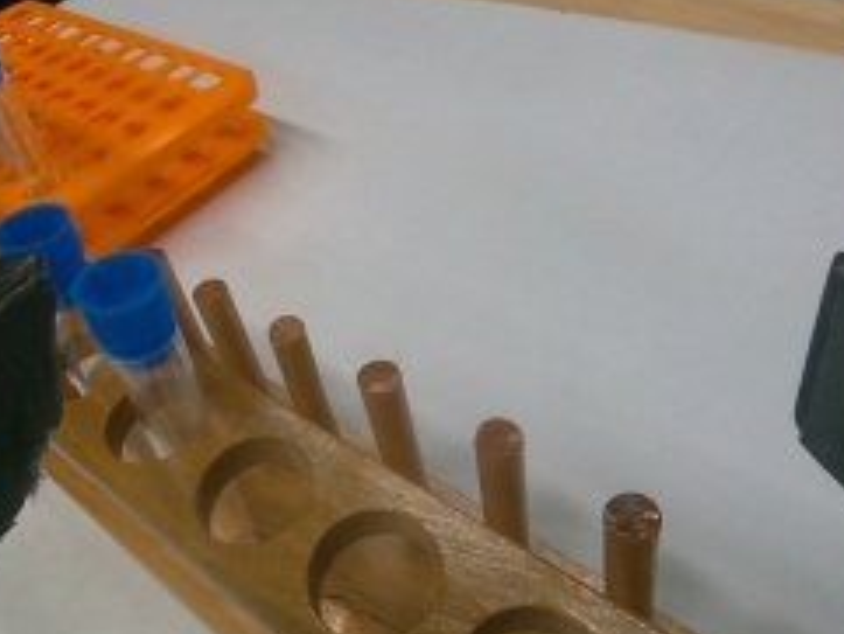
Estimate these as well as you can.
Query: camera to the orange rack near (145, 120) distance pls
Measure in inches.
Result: 13.6 inches.
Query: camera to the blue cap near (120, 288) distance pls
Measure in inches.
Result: 5.5 inches.
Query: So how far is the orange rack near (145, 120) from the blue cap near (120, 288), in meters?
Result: 0.222 meters.
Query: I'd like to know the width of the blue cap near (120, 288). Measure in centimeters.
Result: 1.5 centimeters.
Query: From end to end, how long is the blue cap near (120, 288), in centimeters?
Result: 2.1 centimeters.
